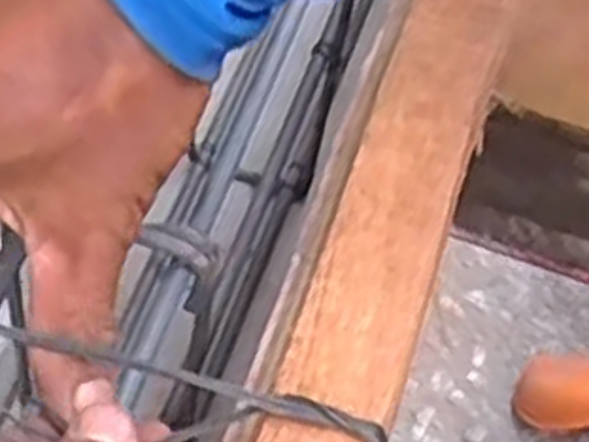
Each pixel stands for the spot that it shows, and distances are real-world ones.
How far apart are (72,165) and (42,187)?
1.1 cm

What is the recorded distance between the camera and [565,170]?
2186mm

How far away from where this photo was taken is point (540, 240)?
7.594 ft

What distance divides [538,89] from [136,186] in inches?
69.57

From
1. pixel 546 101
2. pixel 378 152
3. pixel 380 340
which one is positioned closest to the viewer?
pixel 380 340

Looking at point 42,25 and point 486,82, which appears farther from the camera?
point 486,82

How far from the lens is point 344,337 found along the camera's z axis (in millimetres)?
324

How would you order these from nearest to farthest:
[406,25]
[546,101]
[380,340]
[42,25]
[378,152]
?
[42,25]
[380,340]
[378,152]
[406,25]
[546,101]

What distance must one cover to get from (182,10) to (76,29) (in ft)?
0.086

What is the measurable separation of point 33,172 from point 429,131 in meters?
0.126

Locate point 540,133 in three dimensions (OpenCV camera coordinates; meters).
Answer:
(0.420, -0.149, 2.108)

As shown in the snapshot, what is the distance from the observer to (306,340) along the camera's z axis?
322 mm

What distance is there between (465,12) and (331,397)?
0.152 meters

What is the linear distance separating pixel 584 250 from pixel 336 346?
2.049 meters

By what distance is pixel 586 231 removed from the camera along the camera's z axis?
2.273 m

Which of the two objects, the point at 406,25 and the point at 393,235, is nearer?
the point at 393,235

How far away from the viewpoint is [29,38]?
0.963ft

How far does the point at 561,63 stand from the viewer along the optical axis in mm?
1963

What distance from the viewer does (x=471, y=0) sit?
1.318ft

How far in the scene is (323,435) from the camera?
306mm

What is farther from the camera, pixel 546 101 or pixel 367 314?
pixel 546 101

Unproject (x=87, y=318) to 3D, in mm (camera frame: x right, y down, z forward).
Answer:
(-54, 25, 313)

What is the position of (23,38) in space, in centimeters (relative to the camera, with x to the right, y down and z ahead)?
(-6.6, -4.5, 29.4)
